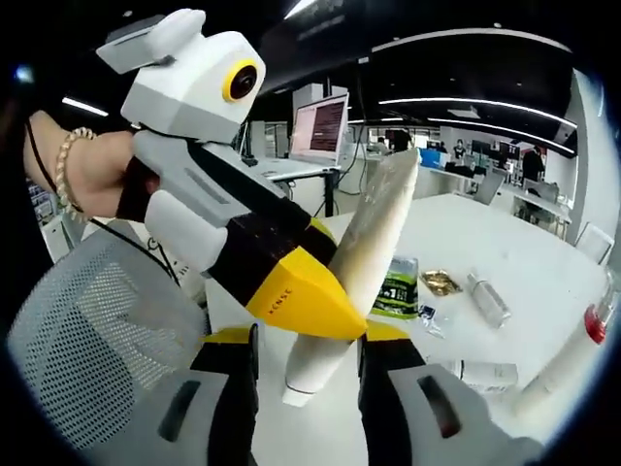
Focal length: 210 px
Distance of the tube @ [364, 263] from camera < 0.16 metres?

yes

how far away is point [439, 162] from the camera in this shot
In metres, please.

2.237 metres

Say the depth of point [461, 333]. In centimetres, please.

18.8 centimetres

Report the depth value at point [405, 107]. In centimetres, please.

420.0 centimetres

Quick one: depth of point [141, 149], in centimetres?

6.1 centimetres

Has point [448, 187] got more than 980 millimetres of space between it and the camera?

yes

